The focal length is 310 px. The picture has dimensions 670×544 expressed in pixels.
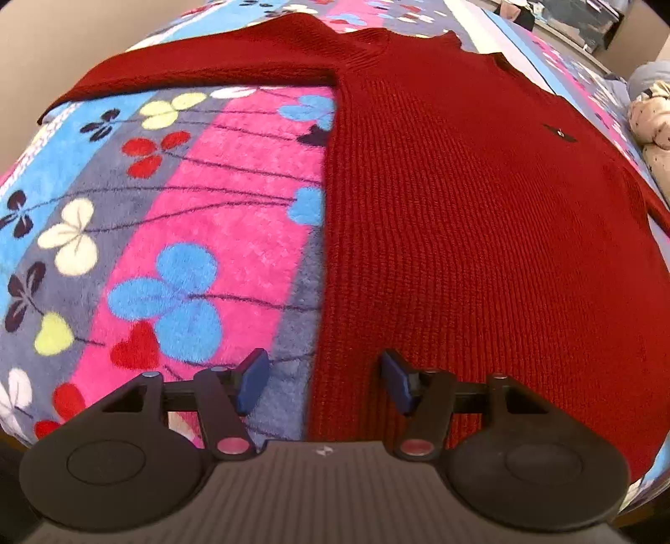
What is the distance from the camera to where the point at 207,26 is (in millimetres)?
352

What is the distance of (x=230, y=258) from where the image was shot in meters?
0.181

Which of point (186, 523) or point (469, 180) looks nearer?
point (186, 523)

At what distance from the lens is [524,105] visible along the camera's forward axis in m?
0.327

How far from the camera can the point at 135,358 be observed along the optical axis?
0.146m

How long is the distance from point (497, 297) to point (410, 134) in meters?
0.155

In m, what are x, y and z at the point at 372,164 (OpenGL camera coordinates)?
(0.033, 0.085, -0.218)

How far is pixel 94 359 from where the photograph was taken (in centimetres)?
14.0

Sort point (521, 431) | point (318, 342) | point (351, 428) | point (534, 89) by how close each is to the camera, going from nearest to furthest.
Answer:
1. point (521, 431)
2. point (351, 428)
3. point (318, 342)
4. point (534, 89)

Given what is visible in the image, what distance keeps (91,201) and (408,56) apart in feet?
1.284

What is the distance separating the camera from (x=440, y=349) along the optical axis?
165 millimetres

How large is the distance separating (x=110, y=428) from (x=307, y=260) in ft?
0.482

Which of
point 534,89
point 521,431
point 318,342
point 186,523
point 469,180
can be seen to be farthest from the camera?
point 534,89

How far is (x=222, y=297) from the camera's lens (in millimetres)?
170

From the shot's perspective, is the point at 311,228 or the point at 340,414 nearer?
the point at 340,414

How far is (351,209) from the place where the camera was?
0.655 feet

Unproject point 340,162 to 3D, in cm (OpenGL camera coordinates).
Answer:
(1.0, 8.5, -21.6)

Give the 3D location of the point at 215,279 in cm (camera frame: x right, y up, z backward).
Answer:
(-6.5, 0.0, -17.4)

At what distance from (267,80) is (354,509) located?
339 mm

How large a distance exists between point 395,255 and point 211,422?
5.77 inches

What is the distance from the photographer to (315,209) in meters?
0.205

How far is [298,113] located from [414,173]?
119mm

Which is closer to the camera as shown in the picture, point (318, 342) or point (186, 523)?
point (186, 523)
